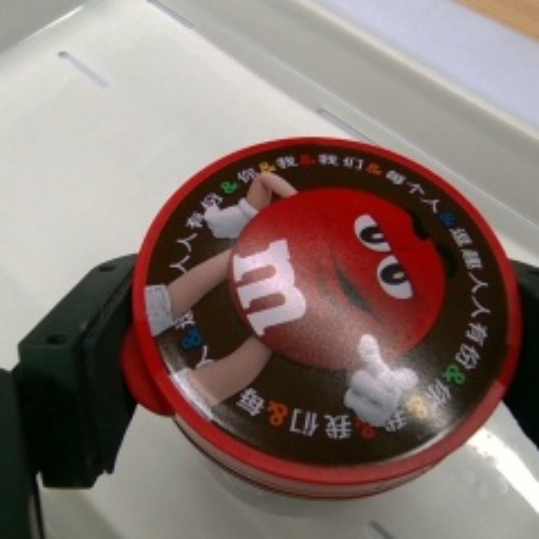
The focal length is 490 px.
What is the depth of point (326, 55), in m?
0.203
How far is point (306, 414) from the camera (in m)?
0.077
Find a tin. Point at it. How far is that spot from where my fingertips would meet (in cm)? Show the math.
Where the fingertips would meet: pixel (309, 306), depth ≈ 11.2 cm
Tin: pixel (324, 313), depth ≈ 8.4 cm
Ahead = object depth − fingertip depth = 8.4 − 11.2 = -2.8 cm
Right of the fingertips ≈ 0.0 cm
Down from the fingertips ≈ -0.1 cm
Distance = √(ahead² + right² + down²) = √((-2.8)² + 0.0² + (-0.1)²) = 2.8 cm
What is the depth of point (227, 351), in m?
0.081
